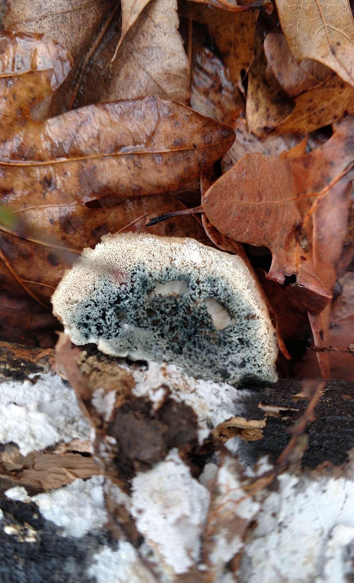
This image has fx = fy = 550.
closer: point (8, 413) or point (245, 84) = Point (8, 413)
the polypore mushroom near (169, 307) to point (2, 151) straight line = 0.053m
depth to the polypore mushroom = 0.120m
point (118, 333) observed depth = 0.121m
camera-to-point (2, 151) distance = 0.126m
